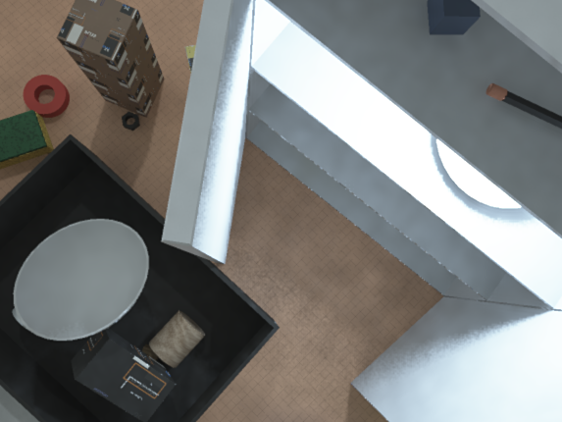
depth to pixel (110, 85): 70.8 centimetres
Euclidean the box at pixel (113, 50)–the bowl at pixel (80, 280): 31.5 centimetres
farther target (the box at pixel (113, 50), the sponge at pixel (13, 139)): The sponge
